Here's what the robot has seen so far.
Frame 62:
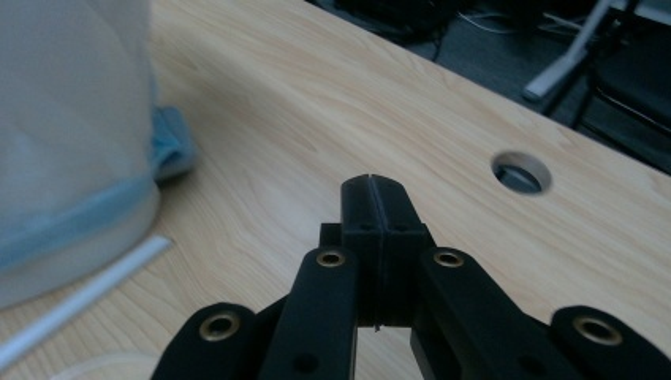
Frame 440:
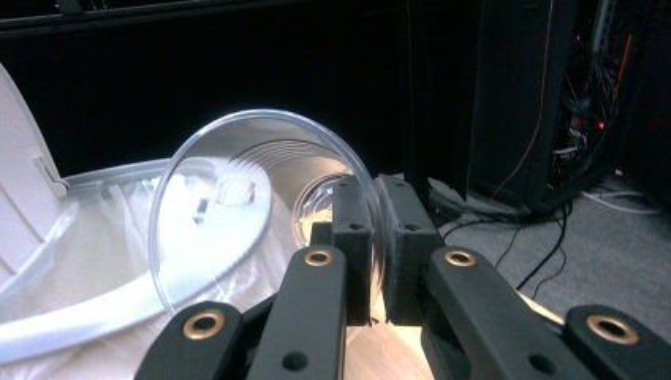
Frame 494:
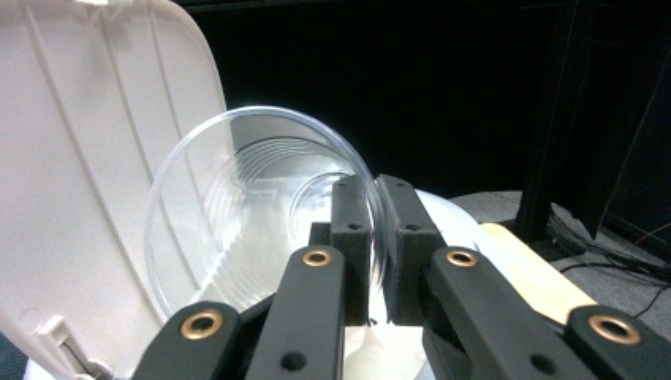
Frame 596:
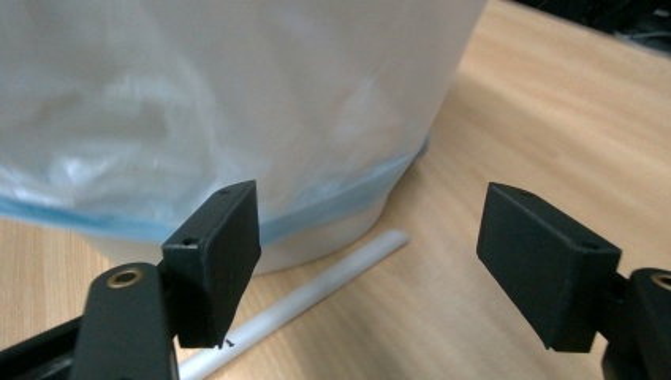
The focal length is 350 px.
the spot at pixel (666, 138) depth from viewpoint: 9.7 in
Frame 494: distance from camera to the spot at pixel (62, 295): 4.6 in
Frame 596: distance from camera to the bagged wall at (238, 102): 3.8 in
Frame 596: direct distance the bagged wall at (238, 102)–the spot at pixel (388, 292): 5.2 in
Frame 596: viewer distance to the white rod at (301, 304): 7.2 in
